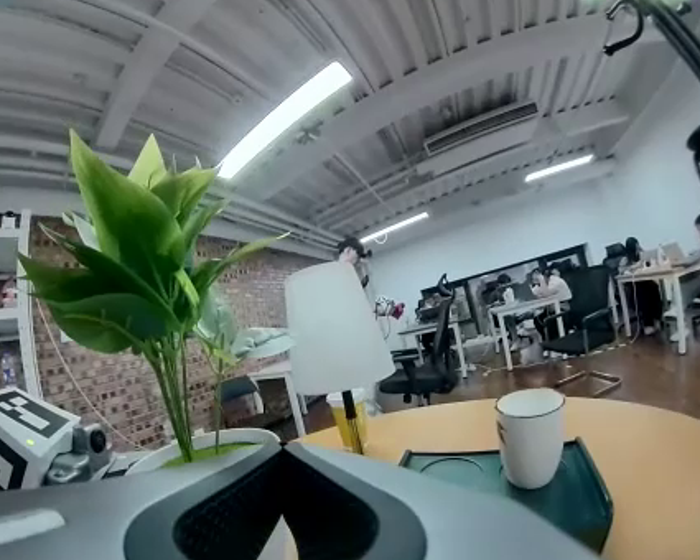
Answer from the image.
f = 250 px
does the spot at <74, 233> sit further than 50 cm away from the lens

Yes.

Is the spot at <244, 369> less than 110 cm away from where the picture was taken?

No.

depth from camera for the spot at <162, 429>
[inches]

53.3 in.

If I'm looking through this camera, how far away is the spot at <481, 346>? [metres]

4.570 m.

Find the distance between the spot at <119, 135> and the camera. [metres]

1.191 m.

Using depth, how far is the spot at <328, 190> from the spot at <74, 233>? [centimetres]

306.1 cm.

